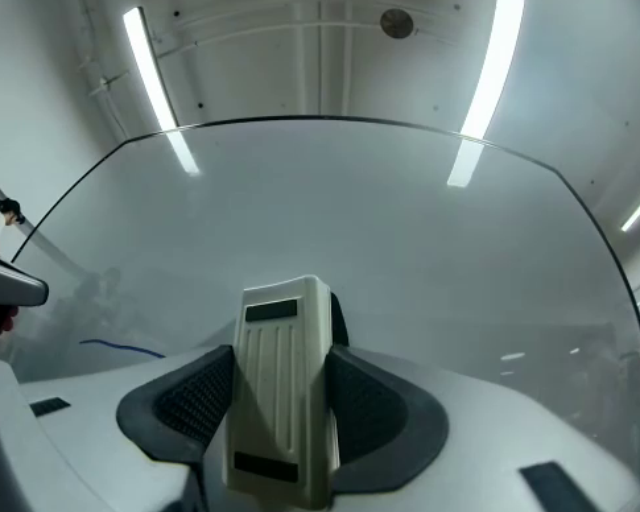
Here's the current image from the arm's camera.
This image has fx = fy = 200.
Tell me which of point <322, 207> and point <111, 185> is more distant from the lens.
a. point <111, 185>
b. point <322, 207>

a. point <111, 185>

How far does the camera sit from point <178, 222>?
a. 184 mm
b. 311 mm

a. 184 mm

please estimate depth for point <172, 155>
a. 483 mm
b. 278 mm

b. 278 mm

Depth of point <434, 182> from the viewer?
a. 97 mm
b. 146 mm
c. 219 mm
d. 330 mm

c. 219 mm

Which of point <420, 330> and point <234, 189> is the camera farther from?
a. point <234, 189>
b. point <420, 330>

a. point <234, 189>

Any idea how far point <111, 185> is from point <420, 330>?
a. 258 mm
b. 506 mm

b. 506 mm

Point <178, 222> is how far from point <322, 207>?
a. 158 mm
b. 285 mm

a. 158 mm

